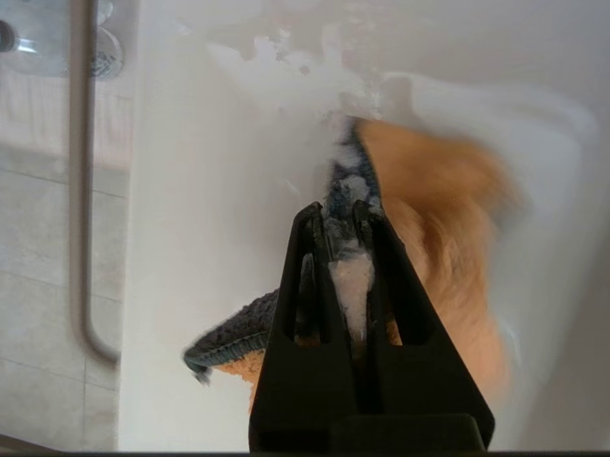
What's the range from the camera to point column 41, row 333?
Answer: 125.6 centimeters.
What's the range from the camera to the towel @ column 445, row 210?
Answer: 17.8 centimeters.
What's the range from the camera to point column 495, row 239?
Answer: 20.2 centimeters.
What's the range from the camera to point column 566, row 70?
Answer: 17.9 centimeters.
